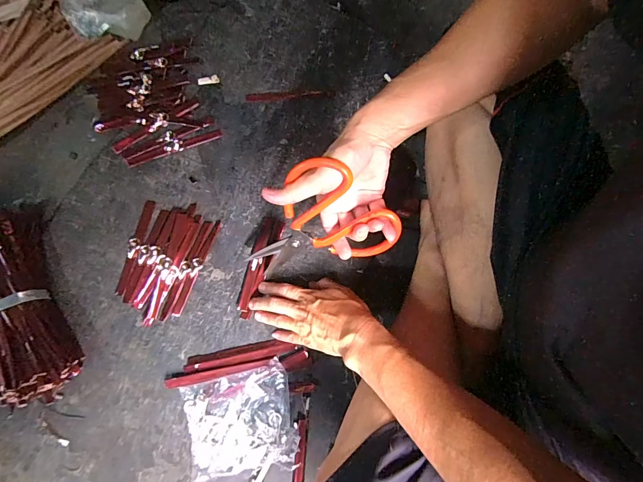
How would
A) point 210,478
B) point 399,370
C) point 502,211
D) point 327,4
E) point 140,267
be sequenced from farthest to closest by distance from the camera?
point 327,4
point 140,267
point 210,478
point 502,211
point 399,370

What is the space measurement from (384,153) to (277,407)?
35.0 cm

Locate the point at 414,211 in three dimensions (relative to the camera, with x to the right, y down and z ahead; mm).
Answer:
(148, -46, 561)

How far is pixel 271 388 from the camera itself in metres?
0.472

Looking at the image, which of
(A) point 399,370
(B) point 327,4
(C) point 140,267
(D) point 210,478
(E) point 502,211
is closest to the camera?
(A) point 399,370

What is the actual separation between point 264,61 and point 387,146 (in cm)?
31.3

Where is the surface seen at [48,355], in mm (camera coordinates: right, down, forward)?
(-346, 145, 463)

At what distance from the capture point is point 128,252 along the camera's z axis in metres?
0.511

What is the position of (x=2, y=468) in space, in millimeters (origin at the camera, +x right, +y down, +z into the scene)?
(-396, 282, 455)

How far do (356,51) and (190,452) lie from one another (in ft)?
2.078

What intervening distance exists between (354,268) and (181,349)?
10.37 inches

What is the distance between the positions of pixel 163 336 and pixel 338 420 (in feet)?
0.873

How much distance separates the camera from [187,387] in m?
0.476

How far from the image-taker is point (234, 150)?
0.550 meters

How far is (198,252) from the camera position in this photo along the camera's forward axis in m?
0.513

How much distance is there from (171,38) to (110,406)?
0.561 meters

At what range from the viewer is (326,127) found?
1.843ft

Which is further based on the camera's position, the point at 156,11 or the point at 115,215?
the point at 156,11

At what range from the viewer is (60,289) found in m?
0.506

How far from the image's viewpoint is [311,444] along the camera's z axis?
1.556 ft

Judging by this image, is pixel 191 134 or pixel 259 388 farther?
pixel 191 134

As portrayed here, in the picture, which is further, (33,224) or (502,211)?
(33,224)

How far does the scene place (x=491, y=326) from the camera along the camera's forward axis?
0.422 meters
